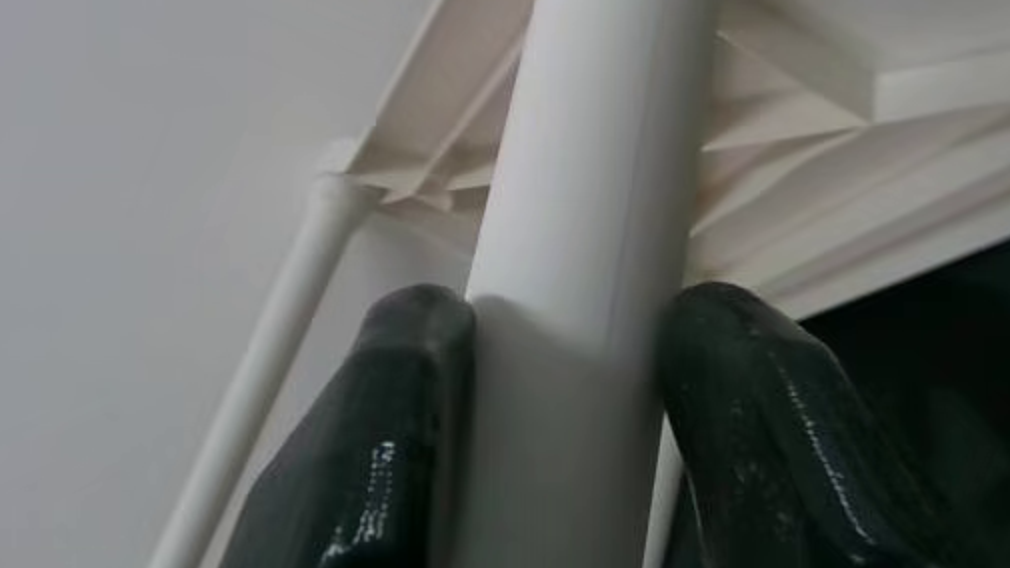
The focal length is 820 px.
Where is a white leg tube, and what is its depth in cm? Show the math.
Location: (581, 247)
Endpoints: (489, 206), (685, 235)
Span in the image = sqrt((685 - 489)^2 + (235 - 206)^2) = 198 px
Actual span ≈ 2.5 cm
Distance = focal length * actual span / span in the image = 820 * 2.5 / 198 = 10.4 cm
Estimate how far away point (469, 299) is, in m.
0.106
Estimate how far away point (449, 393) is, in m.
0.081
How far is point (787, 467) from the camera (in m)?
0.064
